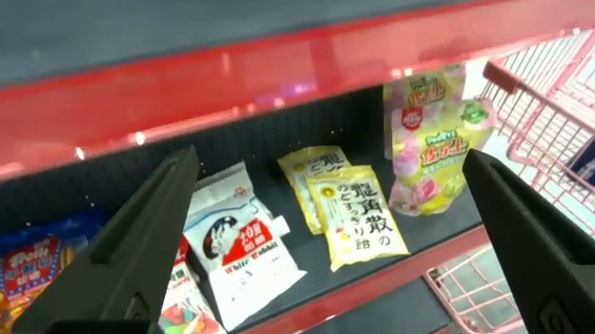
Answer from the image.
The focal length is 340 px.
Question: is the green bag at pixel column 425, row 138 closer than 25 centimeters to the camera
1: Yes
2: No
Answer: 2: No

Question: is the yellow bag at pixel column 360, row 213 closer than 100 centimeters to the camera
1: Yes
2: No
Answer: 1: Yes

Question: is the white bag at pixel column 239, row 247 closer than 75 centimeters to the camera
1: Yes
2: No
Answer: 1: Yes

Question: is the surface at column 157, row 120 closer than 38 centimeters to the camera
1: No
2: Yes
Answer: 2: Yes

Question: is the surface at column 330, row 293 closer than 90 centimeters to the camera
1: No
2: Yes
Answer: 2: Yes

